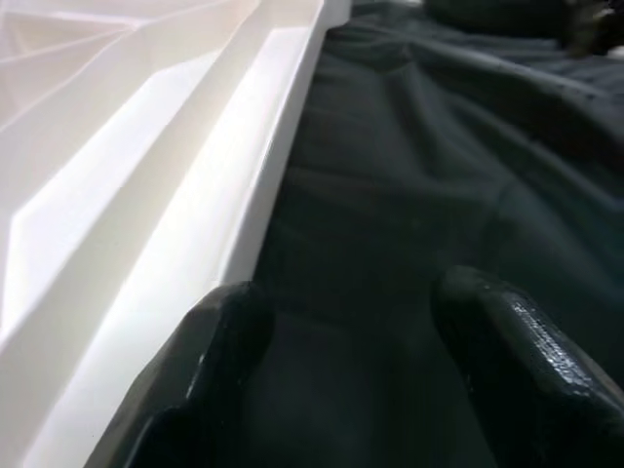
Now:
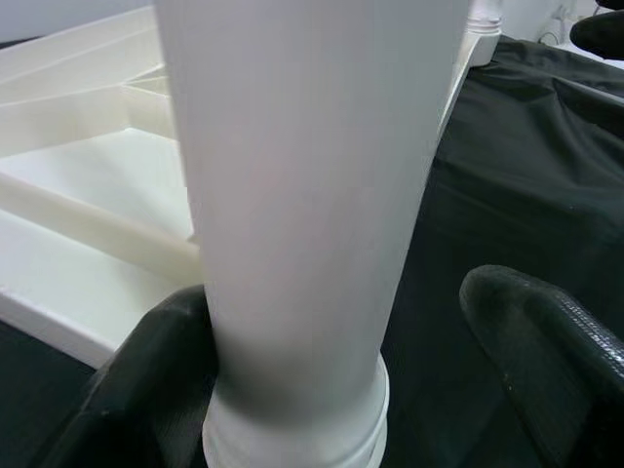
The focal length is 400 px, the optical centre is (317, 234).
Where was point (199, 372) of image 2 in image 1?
on the gripper
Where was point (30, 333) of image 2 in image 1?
out of view
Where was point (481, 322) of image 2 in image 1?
on the gripper
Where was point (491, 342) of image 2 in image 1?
on the gripper
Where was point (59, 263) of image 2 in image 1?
out of view
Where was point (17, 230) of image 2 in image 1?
out of view
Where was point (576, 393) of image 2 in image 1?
on the gripper
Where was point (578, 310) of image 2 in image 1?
on the gripper
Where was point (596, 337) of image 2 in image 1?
on the gripper
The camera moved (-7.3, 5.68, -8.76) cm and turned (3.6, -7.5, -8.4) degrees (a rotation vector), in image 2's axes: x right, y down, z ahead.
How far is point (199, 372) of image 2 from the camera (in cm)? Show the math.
Same point in image 1: it moves with the camera, so can't triangulate
Depth ≈ 7.2 cm
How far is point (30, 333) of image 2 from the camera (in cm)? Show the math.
Same point in image 1: out of view, so can't triangulate
Depth ≈ 13.4 cm
